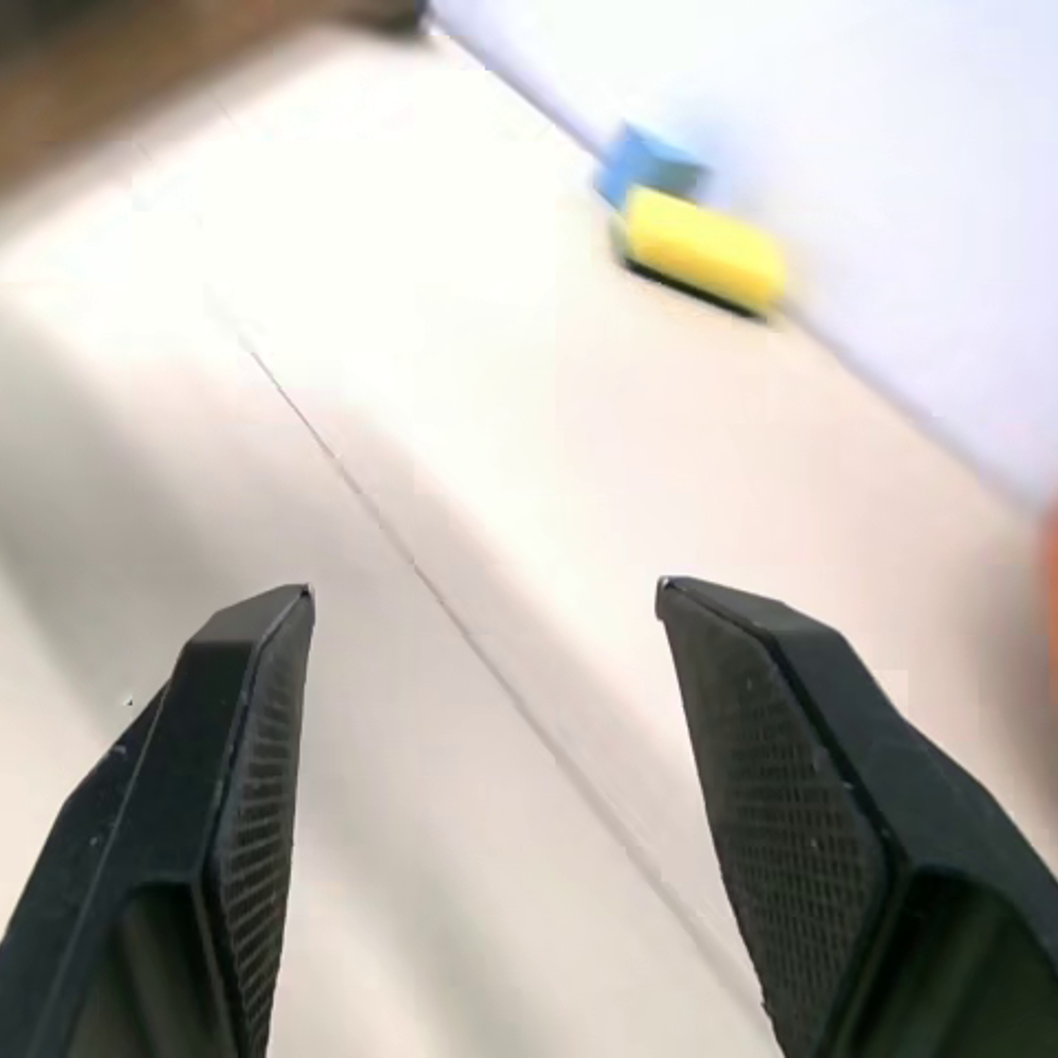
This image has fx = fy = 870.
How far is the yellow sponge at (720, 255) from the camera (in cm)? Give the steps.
Physical size ≈ 10.8 cm
Edges: (622, 215), (785, 283)
Size in the image = √((785 − 622)² + (283 − 215)²) = 177 px
Depth = focal length × physical size ÷ size in the image = 870 × 10.8 ÷ 177 = 53.1 cm
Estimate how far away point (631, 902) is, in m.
0.240
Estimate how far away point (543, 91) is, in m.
0.663
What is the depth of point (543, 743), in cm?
26.7
